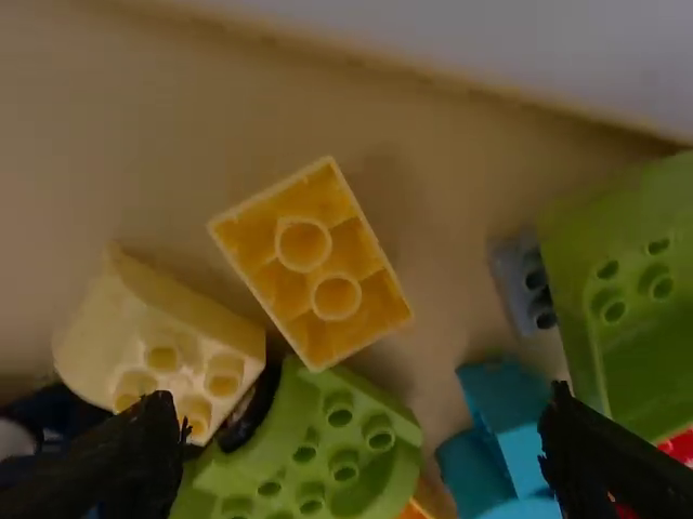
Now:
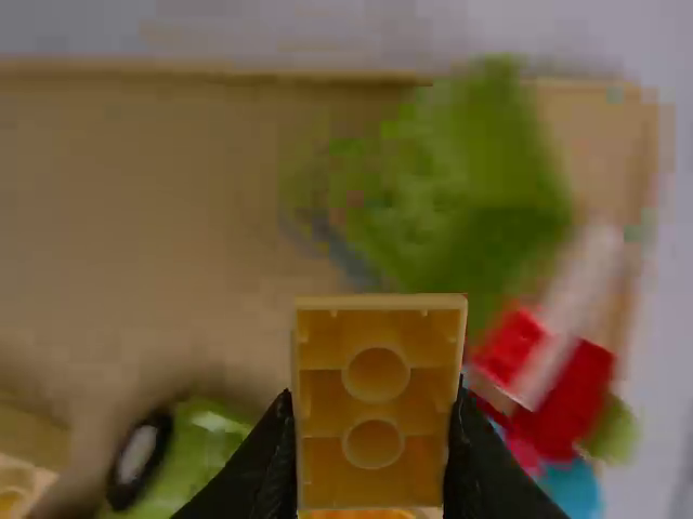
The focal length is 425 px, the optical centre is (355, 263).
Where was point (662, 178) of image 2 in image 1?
out of view
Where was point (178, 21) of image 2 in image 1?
[430, 34]
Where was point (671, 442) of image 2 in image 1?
out of view
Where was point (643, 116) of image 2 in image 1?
out of view
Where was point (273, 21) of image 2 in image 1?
[517, 51]
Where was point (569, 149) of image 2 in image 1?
out of view
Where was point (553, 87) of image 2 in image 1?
out of view
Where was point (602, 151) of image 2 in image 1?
out of view
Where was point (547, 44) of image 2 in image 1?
out of view
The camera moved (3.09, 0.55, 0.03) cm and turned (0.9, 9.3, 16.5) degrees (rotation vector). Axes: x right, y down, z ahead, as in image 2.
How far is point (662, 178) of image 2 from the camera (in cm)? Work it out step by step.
In image 1: out of view, so can't triangulate
Depth ≈ 22.0 cm
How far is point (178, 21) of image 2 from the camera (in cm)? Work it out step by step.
In image 1: (430, 34)
Lens distortion: small
Corrected for the turn = (430, 34) rotated by (-0.9, -9.3, -16.5) degrees = (295, 41)
Shift in x = 295 - 178 = 117 px
Pixels from centre = 295 - 355 = -60 px
Depth = (focal length × move right - pixels from centre × move ahead) / shift = (425 × 3.09 - (-60) × 0.03) / 117 = (1313.25 - (-1.8)) / 117 = 1315.05 / 117 = 11.2 cm
